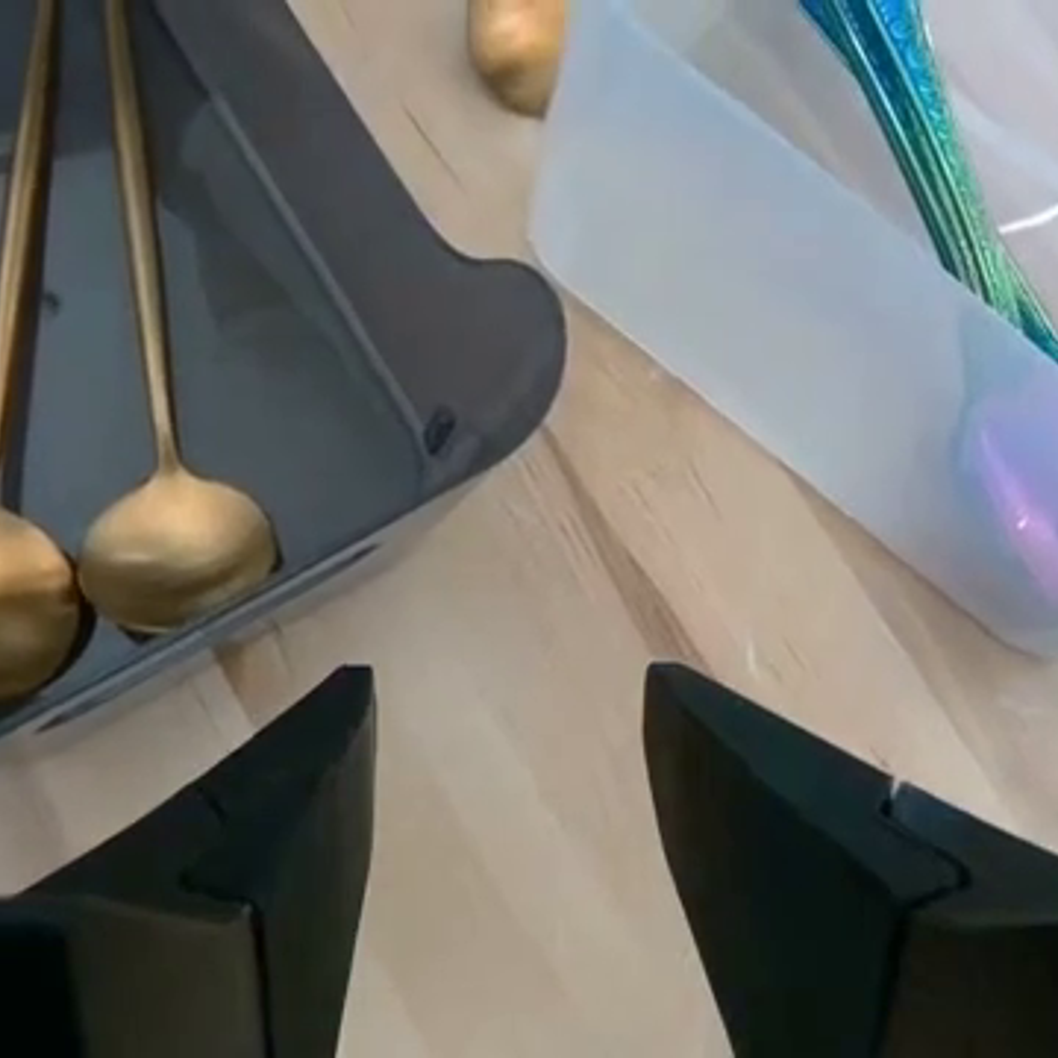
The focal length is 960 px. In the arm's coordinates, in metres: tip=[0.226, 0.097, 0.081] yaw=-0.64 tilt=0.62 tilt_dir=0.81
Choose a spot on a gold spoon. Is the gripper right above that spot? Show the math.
Gold spoon: at (183, 545)
Where the gripper would land: (444, 740)
Gap right in the picture ~ -0.053 m
Gap up in the picture ~ 0.035 m
Picture right, in the arm's axes = (cos(yaw), sin(yaw)) = (cos(-0.64), sin(-0.64)) = (0.802, -0.597)
Picture up, in the arm's axes = (-sin(yaw), cos(yaw)) = (0.597, 0.802)
Move = gap right * picture right + gap up * picture up = -0.053 * (0.802, -0.597) + 0.035 * (0.597, 0.802) = (-0.022, 0.060) m
Target = tip + move = (0.226, 0.097) + (-0.022, 0.060) = (0.204, 0.157) m
Distance to move = sqrt((-0.022)**2 + 0.060**2) = 0.064 m
Lined up (within 0.02 m)? 0.064 >= 0.02, so no
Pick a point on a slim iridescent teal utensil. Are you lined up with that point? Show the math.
Slim iridescent teal utensil: at (947, 207)
Where the gripper would land: (444, 740)
Gap right in the picture ~ 0.117 m
Gap up in the picture ~ 0.124 m
Picture right, in the arm's axes = (cos(yaw), sin(yaw)) = (cos(-0.64), sin(-0.64)) = (0.802, -0.597)
Picture up, in the arm's axes = (-sin(yaw), cos(yaw)) = (0.597, 0.802)
Move = gap right * picture right + gap up * picture up = 0.117 * (0.802, -0.597) + 0.124 * (0.597, 0.802) = (0.168, 0.030) m
Target = tip + move = (0.226, 0.097) + (0.168, 0.030) = (0.394, 0.127) m
Distance to move = sqrt(0.168**2 + 0.030**2) = 0.171 m
Lined up (within 0.02 m)? 0.171 >= 0.02, so no
